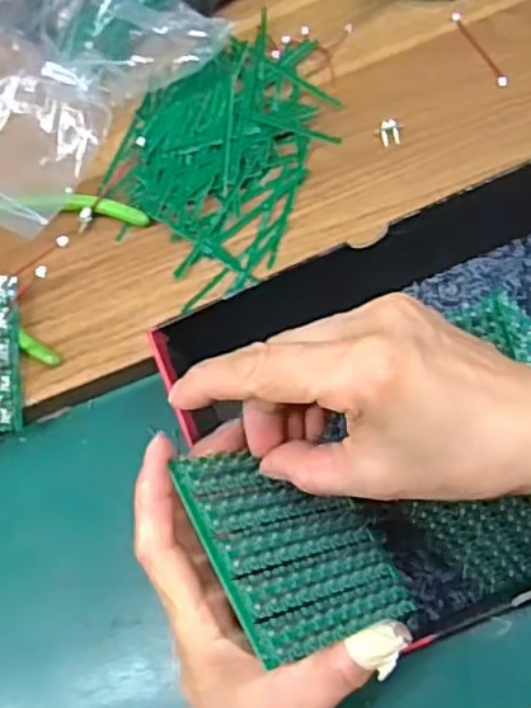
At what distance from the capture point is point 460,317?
355mm

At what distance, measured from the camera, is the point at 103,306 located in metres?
0.46

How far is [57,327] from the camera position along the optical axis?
46.1cm

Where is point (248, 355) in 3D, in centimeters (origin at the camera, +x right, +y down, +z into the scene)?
(-0.4, 0.2, 25.6)

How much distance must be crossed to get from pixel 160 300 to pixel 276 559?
8.25 inches

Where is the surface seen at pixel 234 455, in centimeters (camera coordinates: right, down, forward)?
(-1.1, 4.3, 30.8)

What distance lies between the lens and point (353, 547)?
307 millimetres

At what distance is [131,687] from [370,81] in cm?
37.9

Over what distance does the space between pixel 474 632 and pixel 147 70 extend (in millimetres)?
388

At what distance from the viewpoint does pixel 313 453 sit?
0.915ft

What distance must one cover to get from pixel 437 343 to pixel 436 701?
0.23 m

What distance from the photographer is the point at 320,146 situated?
0.46 meters

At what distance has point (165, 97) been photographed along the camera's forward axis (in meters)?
0.49

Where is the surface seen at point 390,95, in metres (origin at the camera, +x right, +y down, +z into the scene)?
(0.078, -0.151, 0.461)

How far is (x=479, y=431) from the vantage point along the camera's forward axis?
0.785 ft

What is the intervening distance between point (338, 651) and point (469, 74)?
0.34 metres

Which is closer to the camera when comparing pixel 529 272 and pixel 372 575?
pixel 372 575

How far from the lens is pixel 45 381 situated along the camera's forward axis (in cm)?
44.7

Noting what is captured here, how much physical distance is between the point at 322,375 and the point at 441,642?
0.21 meters
